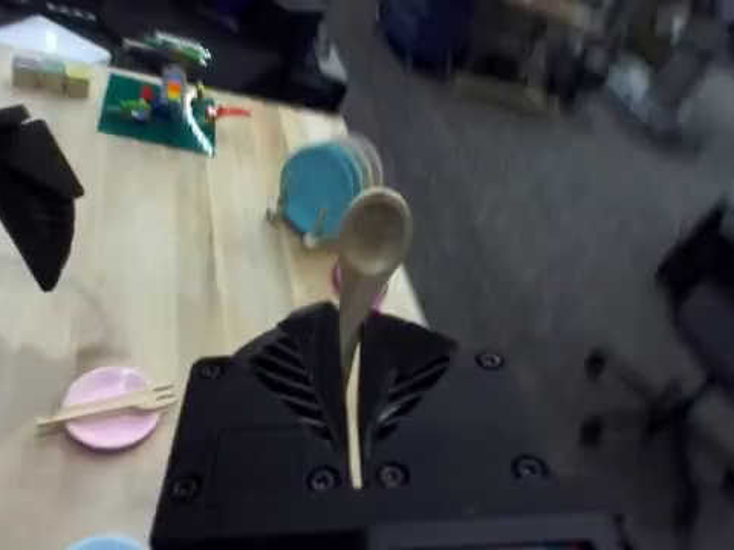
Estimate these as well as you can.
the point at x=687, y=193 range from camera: 14 ft
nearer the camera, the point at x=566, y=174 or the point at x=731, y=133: the point at x=566, y=174
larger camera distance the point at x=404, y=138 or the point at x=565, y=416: the point at x=404, y=138
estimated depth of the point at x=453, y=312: 7 ft
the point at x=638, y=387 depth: 7 ft
